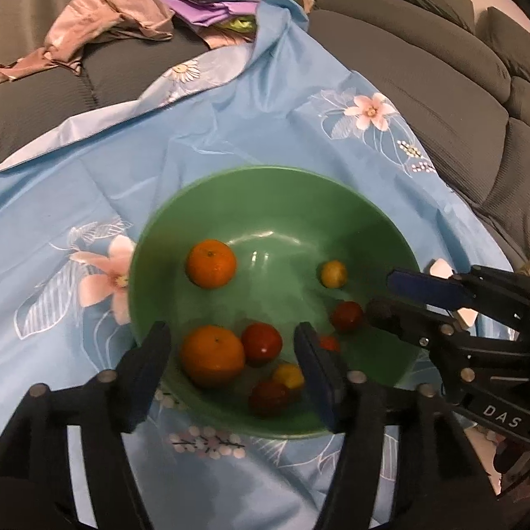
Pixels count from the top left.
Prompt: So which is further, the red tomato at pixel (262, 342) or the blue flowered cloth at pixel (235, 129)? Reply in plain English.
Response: The blue flowered cloth is further.

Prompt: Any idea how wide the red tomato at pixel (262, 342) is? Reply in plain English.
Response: roughly 3.0 centimetres

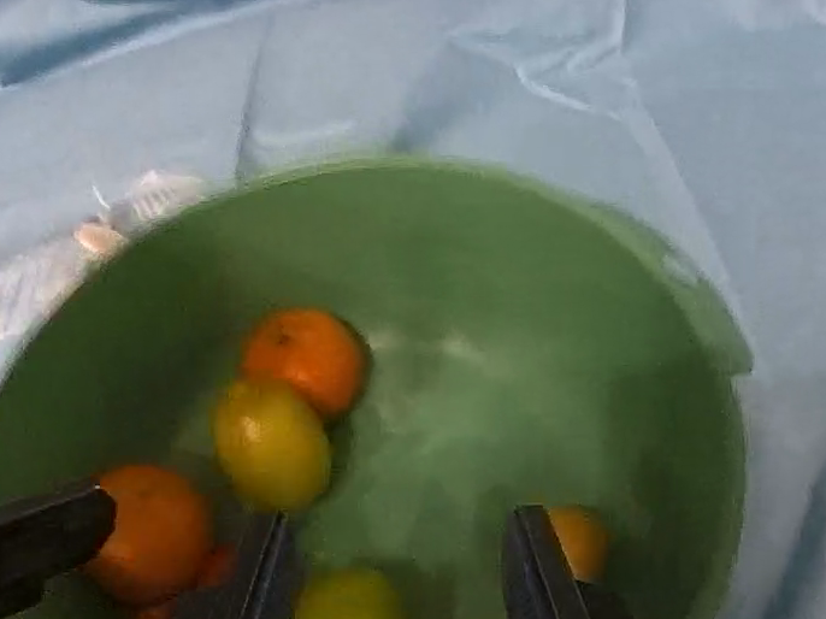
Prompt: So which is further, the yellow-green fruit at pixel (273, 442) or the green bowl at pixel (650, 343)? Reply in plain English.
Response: The yellow-green fruit is further.

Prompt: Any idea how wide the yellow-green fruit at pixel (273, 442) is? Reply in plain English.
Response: roughly 4.7 centimetres

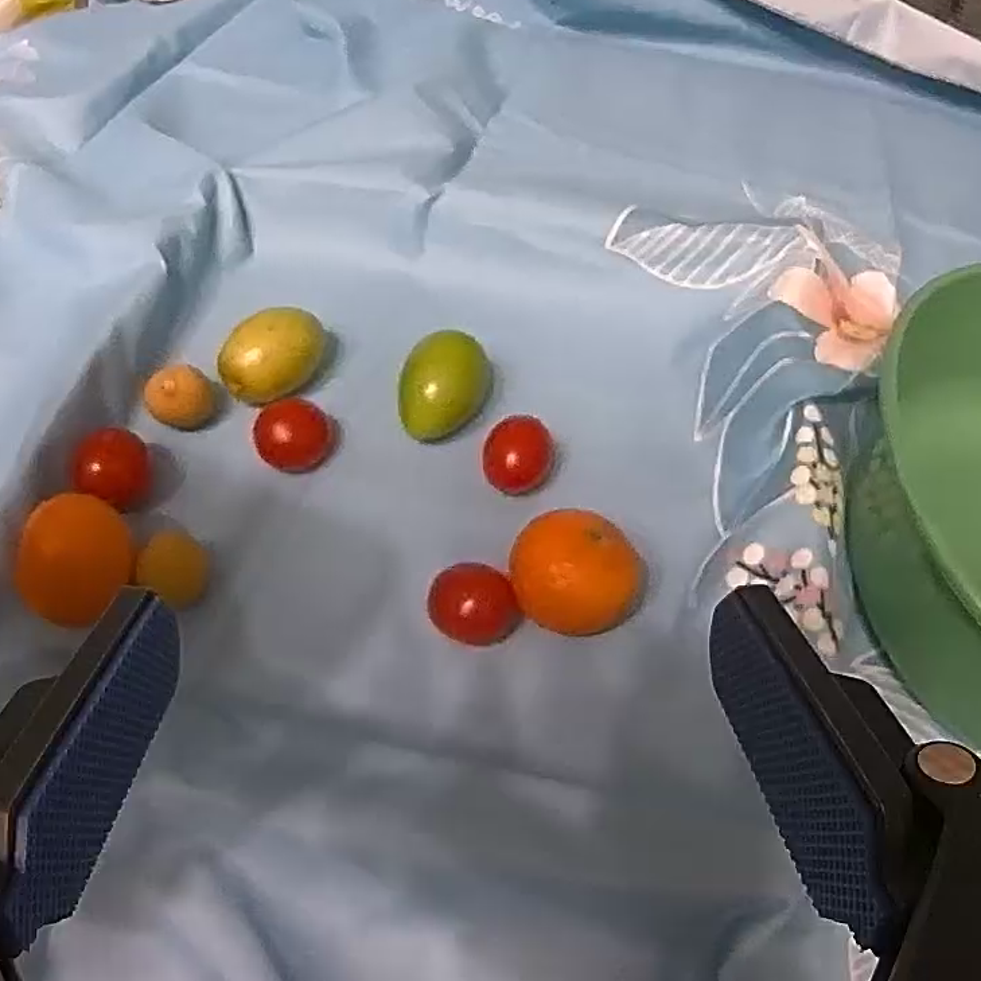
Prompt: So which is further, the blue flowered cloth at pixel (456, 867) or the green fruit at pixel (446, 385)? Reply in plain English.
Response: The green fruit is further.

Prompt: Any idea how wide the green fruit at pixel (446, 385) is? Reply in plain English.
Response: roughly 3.6 centimetres

